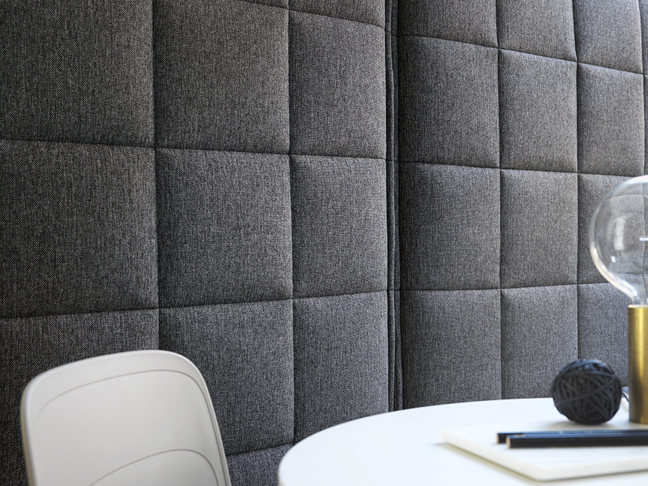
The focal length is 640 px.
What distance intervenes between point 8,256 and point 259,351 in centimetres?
54

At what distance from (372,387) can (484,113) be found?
32.1 inches

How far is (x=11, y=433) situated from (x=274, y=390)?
528mm

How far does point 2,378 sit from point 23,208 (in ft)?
1.02

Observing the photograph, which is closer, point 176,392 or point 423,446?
point 423,446

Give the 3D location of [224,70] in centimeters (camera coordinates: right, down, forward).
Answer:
(-22, -38, 143)

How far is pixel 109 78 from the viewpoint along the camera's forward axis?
1.31m

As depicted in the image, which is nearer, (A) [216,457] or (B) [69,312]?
(A) [216,457]

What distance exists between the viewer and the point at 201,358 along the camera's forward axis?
139 cm

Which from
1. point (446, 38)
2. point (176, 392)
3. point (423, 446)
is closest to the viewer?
point (423, 446)

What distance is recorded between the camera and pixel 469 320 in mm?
1743

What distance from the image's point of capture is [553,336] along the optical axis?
1900 millimetres

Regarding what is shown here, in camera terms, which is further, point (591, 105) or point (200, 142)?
point (591, 105)

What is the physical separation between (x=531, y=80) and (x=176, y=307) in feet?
4.01

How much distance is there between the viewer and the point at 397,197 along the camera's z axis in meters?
1.72

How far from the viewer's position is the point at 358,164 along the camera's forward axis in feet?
5.28

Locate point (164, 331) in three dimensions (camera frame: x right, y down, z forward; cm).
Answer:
(-33, 18, 137)

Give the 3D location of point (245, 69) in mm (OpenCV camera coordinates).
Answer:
(-176, -389, 1458)

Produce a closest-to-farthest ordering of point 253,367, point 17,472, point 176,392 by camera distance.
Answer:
point 176,392 → point 17,472 → point 253,367

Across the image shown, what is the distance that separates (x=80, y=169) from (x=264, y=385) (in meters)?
0.60

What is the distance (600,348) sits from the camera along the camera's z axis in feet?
6.64

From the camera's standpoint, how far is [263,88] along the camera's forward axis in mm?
1480

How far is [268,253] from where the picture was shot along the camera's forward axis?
147 centimetres
